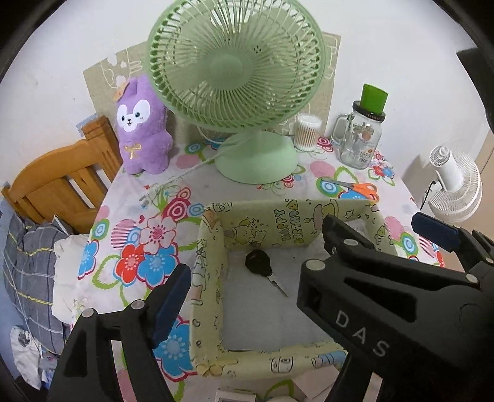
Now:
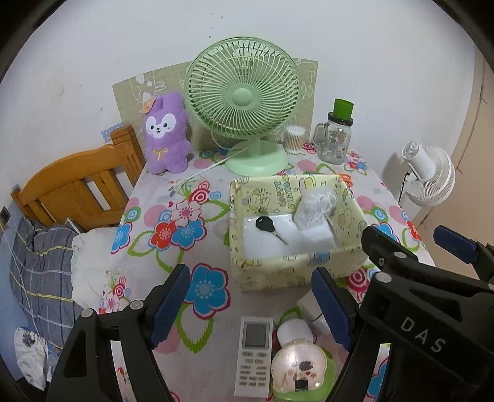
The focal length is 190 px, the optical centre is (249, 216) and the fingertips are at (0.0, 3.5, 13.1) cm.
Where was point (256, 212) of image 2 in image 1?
[246, 246]
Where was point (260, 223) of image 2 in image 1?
[251, 262]
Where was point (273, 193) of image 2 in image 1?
[272, 225]
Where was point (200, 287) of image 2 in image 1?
[168, 344]
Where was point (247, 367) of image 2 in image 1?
out of view
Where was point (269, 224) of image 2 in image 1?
[264, 265]
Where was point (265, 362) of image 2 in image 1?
out of view
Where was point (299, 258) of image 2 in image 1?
[298, 364]
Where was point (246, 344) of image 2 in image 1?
out of view
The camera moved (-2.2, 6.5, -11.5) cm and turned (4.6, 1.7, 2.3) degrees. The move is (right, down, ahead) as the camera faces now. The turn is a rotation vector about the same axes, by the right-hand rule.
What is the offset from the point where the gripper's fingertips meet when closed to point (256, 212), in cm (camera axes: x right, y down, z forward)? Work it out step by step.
Match in image 1: (246, 246)
Lens distortion: small
Without the rotation = (246, 246) rotated by (-4.6, -1.7, -2.3) degrees = (242, 262)
Shift in y = 262 − 212 = 50 px
Pixels from centre = 262 − 216 = 46 px
Depth = (focal length × move down − pixels from centre × move ahead) / shift = (190 × 6.5 − 46 × (-11.5)) / 50 = (1235 − (-529)) / 50 = 1764 / 50 = 35.3 cm
Right of the camera = (x − centre x) × depth / focal length = (256 − 249) × 35.3 / 190 = 1.3 cm
Down from the camera = (y − centre y) × depth / focal length = (212 − 216) × 35.3 / 190 = -0.7 cm
Offset = (right, down, depth) − fingertips = (1.3, -0.7, 35.3) − (0.0, 3.5, 13.1) = (1.3, -4.2, 22.2) cm
If I closed now, would that point be between the fingertips? no
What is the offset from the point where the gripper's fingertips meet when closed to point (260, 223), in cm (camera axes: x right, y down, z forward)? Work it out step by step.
Match in image 1: (251, 262)
Lens distortion: small
Without the rotation = (251, 262) rotated by (-4.6, -1.7, -2.3) degrees = (248, 278)
Shift in y = 278 − 223 = 55 px
Pixels from centre = 278 − 216 = 62 px
Depth = (focal length × move down − pixels from centre × move ahead) / shift = (190 × 6.5 − 62 × (-11.5)) / 55 = (1235 − (-713)) / 55 = 1948 / 55 = 35.4 cm
Right of the camera = (x − centre x) × depth / focal length = (260 − 249) × 35.4 / 190 = 2.0 cm
Down from the camera = (y − centre y) × depth / focal length = (223 − 216) × 35.4 / 190 = 1.3 cm
Offset = (right, down, depth) − fingertips = (2.0, 1.3, 35.4) − (0.0, 3.5, 13.1) = (2.0, -2.2, 22.3) cm
If I closed now, would that point be between the fingertips? no
